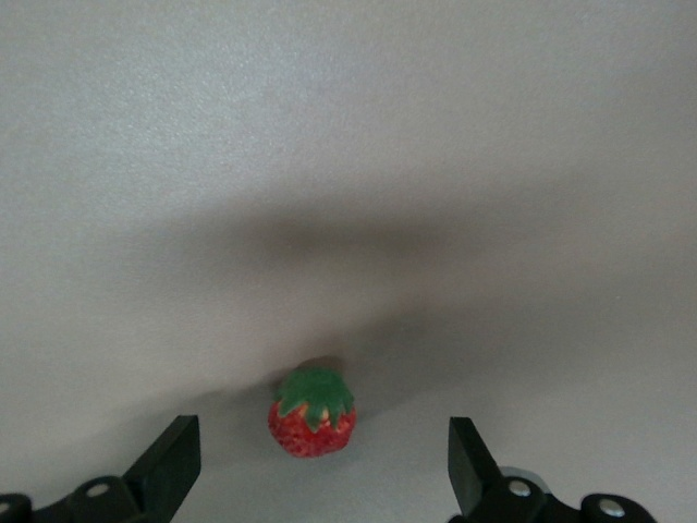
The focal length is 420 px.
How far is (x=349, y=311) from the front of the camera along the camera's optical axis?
0.529 ft

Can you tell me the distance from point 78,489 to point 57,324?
6.8cm

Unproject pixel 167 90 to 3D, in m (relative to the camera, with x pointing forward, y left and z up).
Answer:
(0.138, 0.061, 0.058)

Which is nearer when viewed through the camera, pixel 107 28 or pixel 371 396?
pixel 107 28

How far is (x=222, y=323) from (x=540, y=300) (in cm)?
12.6

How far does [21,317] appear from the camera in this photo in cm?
14.6

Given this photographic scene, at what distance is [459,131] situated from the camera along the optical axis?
0.502ft

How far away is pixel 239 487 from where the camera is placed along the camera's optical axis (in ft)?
0.559

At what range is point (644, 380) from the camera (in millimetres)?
186

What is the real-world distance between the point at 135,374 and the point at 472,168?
0.146 metres

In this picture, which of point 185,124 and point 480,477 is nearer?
point 480,477

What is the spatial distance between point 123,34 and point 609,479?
26.6cm

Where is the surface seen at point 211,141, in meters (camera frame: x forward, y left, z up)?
(0.143, 0.048, 0.042)

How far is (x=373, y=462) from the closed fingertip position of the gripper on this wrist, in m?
0.030

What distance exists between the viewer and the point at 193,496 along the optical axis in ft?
0.552

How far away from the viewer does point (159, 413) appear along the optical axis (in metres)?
0.160

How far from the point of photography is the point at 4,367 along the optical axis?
5.86 inches

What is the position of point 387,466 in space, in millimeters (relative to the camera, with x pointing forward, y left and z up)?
(177, -15, -85)

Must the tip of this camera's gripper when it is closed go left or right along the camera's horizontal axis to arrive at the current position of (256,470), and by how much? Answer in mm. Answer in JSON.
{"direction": "left", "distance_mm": 28}

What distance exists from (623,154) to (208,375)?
18.1 centimetres

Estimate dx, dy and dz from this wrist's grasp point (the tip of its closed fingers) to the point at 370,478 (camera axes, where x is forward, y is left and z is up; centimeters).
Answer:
(1.3, -1.8, -2.8)

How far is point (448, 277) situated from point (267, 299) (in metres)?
0.069

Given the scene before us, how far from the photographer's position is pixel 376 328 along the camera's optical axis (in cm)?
16.4

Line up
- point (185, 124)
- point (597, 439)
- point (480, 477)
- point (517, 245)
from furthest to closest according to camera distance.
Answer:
point (597, 439) → point (517, 245) → point (185, 124) → point (480, 477)

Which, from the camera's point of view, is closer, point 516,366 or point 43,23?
point 43,23

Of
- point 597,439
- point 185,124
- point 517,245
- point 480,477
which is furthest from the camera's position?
point 597,439

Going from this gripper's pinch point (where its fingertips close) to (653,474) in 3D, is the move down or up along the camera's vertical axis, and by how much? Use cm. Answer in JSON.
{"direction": "down", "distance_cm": 3.6}
